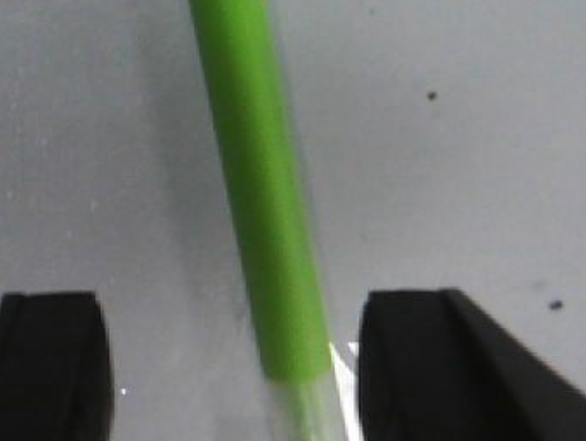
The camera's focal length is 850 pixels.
Q1. How far is the surface at (389, 205) from the surface at (448, 78)?
A1. 3.1 cm.

Q2. Answer this for the image: the surface at (448, 78) closer to the camera than the surface at (467, 355)?
A2. No.

Q3. Give the depth of the surface at (78, 202) relative to the camera.
A3. 18.8 cm.

Q4. The surface at (44, 82) — depth?
A4. 18.5 cm.

Q5. Can you tell how far the surface at (255, 61) is from the camera?
A5. 18.0 cm.

Q6. Estimate depth: the surface at (437, 155).
A6. 19.3 cm.

Q7. Does the surface at (389, 205) fall at a range of less than 9 cm from the camera?
A7. No.

